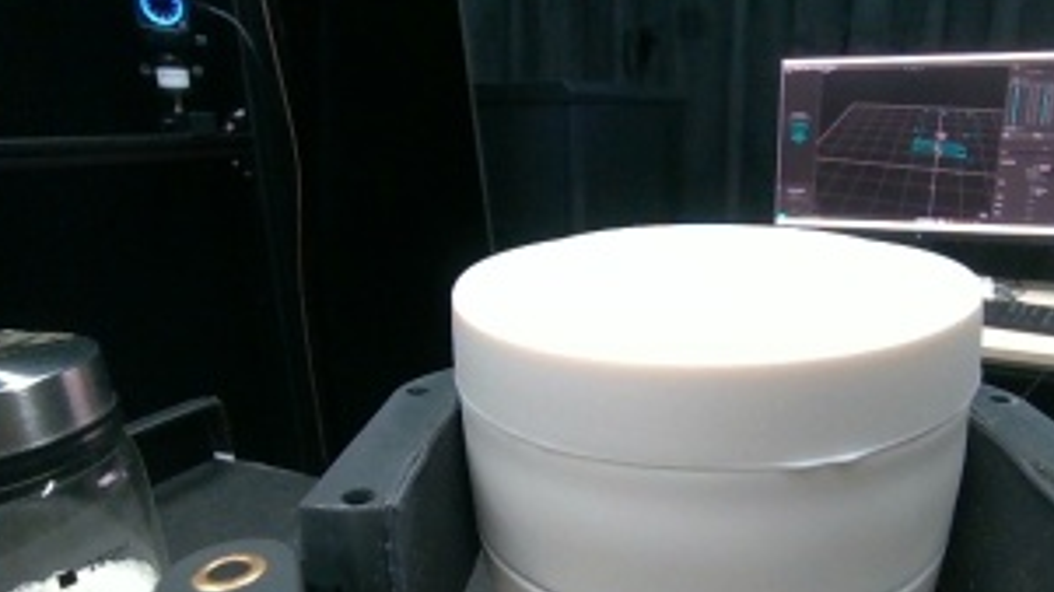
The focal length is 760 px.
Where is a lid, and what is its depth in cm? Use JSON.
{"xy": [674, 345], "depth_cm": 6.8}
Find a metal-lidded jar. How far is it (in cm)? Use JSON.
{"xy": [29, 544], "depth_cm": 15.3}
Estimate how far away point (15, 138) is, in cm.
96.7
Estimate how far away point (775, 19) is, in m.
1.733
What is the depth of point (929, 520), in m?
0.078
